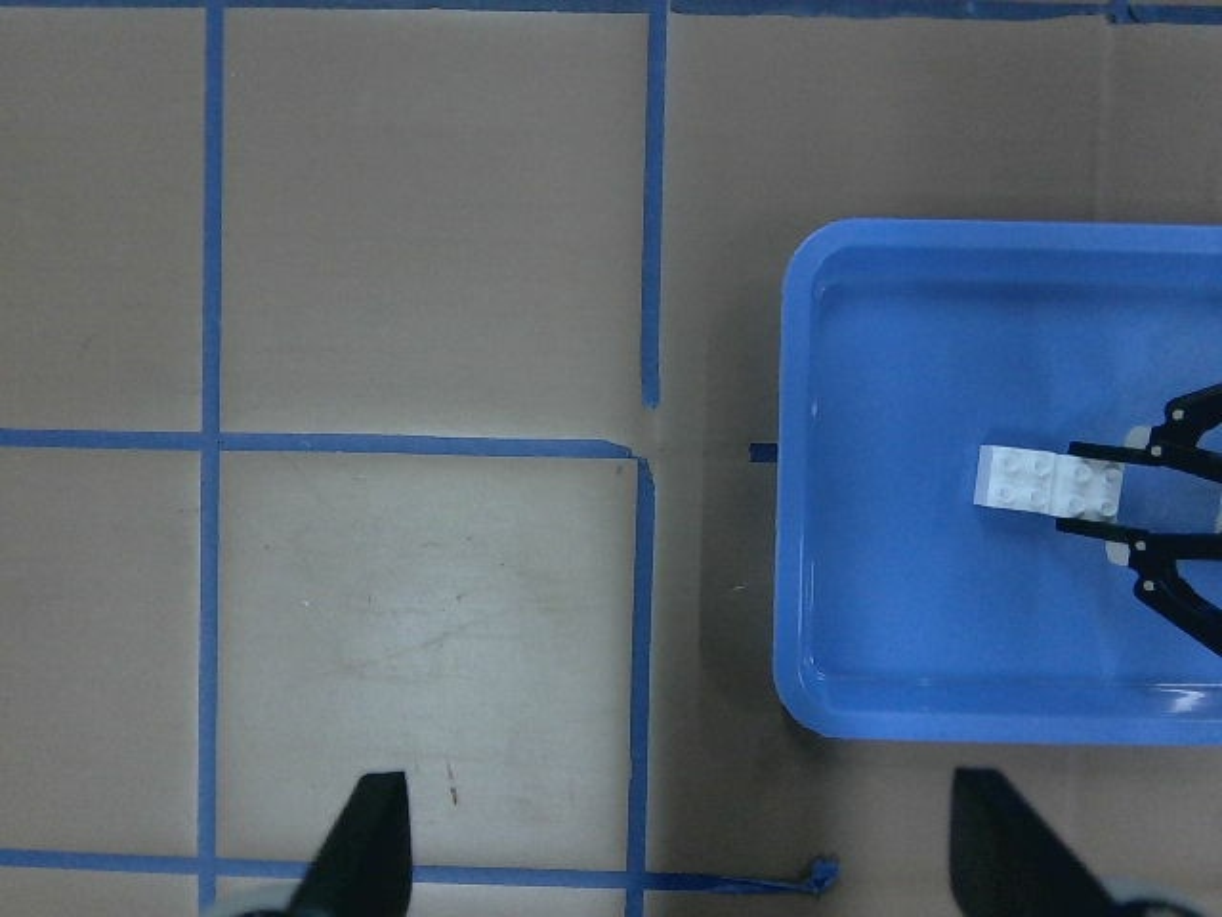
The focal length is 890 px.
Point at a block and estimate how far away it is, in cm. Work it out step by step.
Position in the image: (1033, 478)
Edge pixels: (978, 474), (1120, 493)
Size in pixels = √((1120 − 978)² + (493 − 474)²) = 143 px
True size ≈ 7.1 cm
Distance from the camera = focal length × true size ÷ size in pixels = 890 × 7.1 ÷ 143 = 44.2 cm
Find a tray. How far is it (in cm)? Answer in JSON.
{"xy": [919, 650], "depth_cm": 48.4}
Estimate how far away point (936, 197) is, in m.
0.477
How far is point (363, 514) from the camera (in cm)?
49.1
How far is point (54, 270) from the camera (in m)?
0.491
